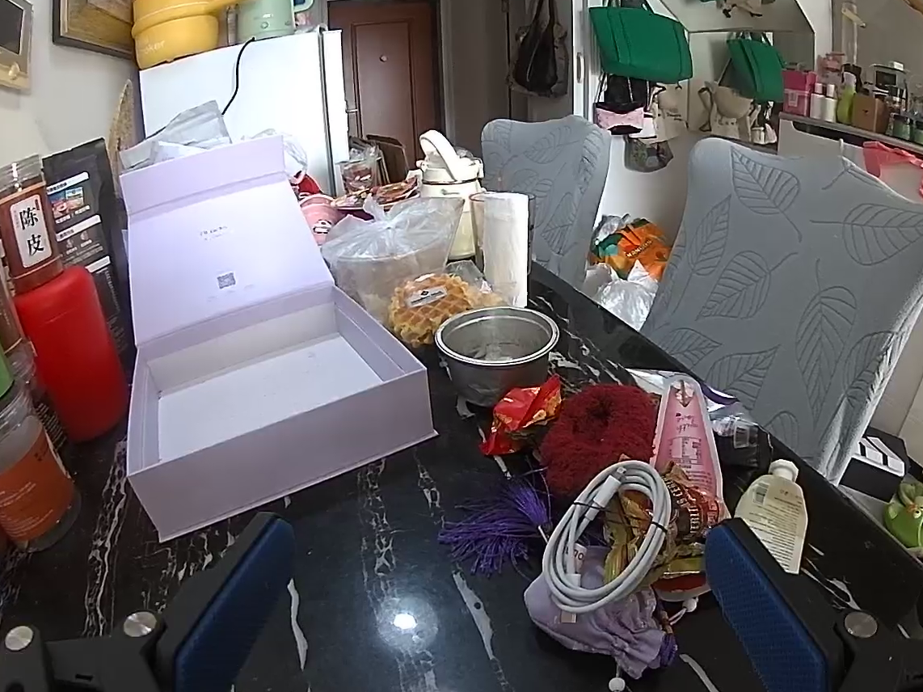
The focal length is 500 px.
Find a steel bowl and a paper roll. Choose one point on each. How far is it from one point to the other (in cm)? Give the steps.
Steel bowl: at (497, 343), depth ≈ 43.8 cm
Paper roll: at (505, 247), depth ≈ 52.9 cm
Gap across the image ≈ 11.1 cm
Depth gap = 52.9 - 43.8 = 9.1 cm
Distance = √(gap across the image² + depth gap²) = √(11.1² + 9.1²) = 14.4 cm
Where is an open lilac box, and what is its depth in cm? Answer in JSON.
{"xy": [271, 392], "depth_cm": 42.1}
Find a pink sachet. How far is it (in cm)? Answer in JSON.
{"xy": [687, 433], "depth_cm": 29.8}
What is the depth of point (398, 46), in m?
3.312
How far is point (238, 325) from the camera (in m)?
0.452
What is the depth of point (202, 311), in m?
0.433
